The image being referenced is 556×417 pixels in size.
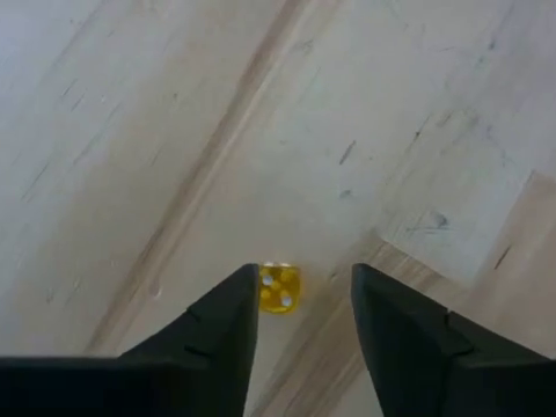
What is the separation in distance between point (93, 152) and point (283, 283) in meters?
0.07

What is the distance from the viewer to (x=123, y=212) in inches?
4.74

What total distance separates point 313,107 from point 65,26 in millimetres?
86

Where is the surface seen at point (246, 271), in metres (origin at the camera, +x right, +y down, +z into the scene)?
(-0.008, 0.017, 0.098)

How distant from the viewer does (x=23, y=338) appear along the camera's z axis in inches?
4.57

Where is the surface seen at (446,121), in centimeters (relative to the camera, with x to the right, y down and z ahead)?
(5.8, -3.0, 12.9)

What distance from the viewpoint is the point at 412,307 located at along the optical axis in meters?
0.08

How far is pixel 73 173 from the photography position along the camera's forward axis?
120 mm

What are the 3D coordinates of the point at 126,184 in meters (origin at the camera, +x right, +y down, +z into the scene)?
(-0.049, -0.008, 0.121)

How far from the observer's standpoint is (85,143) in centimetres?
12.1

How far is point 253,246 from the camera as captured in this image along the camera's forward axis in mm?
122

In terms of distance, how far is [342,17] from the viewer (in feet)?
0.42

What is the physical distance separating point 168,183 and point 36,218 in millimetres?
44

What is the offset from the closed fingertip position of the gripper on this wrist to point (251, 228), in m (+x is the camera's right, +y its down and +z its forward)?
(-0.017, -0.013, 0.013)

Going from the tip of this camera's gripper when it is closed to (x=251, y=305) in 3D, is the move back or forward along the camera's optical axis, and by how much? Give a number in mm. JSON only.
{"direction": "back", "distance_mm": 23}

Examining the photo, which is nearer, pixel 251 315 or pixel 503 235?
pixel 251 315

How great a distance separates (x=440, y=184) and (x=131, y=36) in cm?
11.5

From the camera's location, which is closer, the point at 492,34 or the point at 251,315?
the point at 251,315

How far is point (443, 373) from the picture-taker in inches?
2.38

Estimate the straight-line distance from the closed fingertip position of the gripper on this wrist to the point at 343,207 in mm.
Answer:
28

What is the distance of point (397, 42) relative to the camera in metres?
0.13

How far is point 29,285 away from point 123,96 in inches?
2.67

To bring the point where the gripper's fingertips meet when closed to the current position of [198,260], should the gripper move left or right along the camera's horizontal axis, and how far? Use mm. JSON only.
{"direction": "left", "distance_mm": 34}

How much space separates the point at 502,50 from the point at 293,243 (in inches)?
3.92
